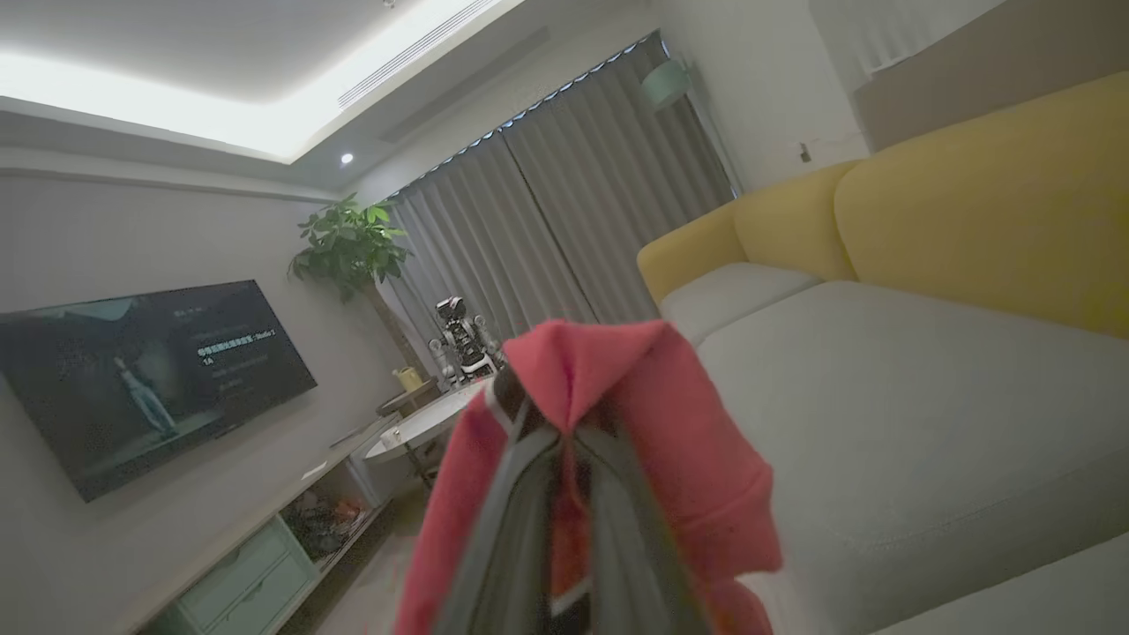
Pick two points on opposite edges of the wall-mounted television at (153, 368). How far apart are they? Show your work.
Actual span ≈ 66.2 cm
Endpoints: (118, 298), (193, 446)
Span in the image = √((193 − 118)² + (446 − 298)²) = 166 px
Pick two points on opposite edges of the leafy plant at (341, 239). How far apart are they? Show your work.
Actual span ≈ 59.3 cm
Endpoints: (326, 207), (365, 287)
Span in the image = √((365 − 326)² + (287 − 207)²) = 89 px
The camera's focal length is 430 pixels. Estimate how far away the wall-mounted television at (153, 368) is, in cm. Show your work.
Depth = focal length × actual span / span in the image = 430 × 66.2 / 166 = 171.5 cm
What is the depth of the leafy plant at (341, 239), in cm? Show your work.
Depth = focal length × actual span / span in the image = 430 × 59.3 / 89 = 286.5 cm
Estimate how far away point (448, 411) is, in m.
1.968
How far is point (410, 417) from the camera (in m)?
2.322
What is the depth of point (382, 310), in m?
3.056
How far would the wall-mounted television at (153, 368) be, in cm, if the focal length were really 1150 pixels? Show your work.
Depth = focal length × actual span / span in the image = 1150 × 66.2 / 166 = 458.6 cm
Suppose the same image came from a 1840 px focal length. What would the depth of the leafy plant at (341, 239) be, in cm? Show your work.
Depth = focal length × actual span / span in the image = 1840 × 59.3 / 89 = 1226.0 cm
